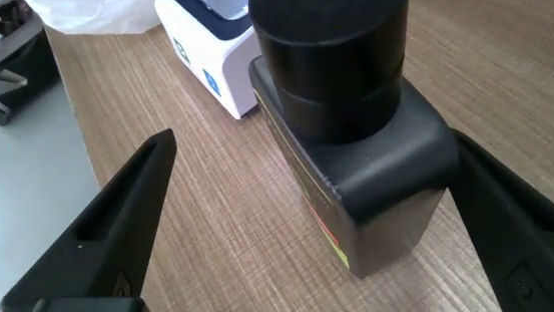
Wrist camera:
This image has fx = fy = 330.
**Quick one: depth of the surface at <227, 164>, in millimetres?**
It's roughly 217mm from the lens.

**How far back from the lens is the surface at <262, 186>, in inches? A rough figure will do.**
I'd estimate 8in.

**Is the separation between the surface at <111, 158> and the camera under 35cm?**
Yes.

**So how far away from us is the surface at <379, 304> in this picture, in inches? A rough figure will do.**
The camera is 6in from the surface at <379, 304>.

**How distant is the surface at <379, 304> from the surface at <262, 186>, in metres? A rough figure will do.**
Roughly 0.09m in a straight line.

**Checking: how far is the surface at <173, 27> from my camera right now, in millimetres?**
226mm from the camera.

